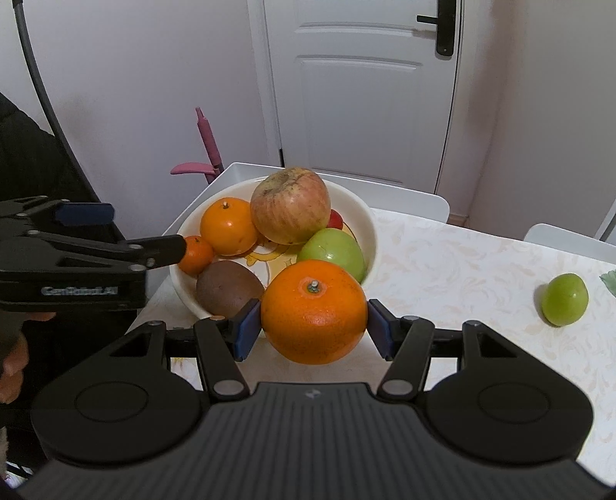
The spot at (172,269) and the spot at (254,261): which one is nearer to the camera? spot at (172,269)
The spot at (131,128) is how far from the camera in centimetres? 61.4
Say the depth of the spot at (172,324). (Unit: centimetres) 23.1
From where this photo was taken, how far away is the spot at (102,105) in centimetres? 50.3
How far do you reckon the spot at (354,213) is from the spot at (102,105) in centimetres? 65.6
